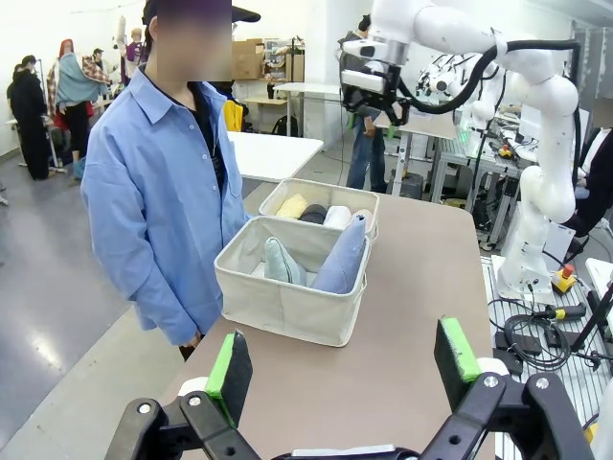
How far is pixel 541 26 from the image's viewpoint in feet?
10.357

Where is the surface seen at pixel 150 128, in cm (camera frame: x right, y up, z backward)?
(-32.3, 22.0, -65.5)

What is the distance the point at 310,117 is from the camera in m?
4.067

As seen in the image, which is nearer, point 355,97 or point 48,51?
point 355,97

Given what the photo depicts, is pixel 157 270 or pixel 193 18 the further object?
pixel 157 270

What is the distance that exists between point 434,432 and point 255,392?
32.7cm

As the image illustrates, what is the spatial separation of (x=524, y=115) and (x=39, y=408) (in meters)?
3.716

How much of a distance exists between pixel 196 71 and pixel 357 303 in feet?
1.951

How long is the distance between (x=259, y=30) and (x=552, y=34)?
12.864 feet

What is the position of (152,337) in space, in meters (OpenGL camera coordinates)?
(-0.839, -0.569, -1.727)

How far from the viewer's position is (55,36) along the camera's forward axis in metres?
3.493

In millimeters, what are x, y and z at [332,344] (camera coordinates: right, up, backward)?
(55, -220, -668)

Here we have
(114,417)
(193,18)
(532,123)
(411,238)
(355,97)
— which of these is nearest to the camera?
(193,18)

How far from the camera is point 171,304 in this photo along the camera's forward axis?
0.815 metres

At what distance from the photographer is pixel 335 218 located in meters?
0.939

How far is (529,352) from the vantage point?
0.791 meters

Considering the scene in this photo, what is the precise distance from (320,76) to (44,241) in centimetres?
347.9

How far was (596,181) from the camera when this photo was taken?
5.646ft

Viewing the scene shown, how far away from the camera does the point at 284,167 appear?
4.912ft

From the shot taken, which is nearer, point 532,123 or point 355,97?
point 355,97

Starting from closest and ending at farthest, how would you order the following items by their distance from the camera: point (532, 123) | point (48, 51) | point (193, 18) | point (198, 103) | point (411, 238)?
point (193, 18) < point (198, 103) < point (411, 238) < point (532, 123) < point (48, 51)

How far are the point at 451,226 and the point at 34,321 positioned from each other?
2.410 meters

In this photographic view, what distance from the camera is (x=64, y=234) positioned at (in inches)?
100.75
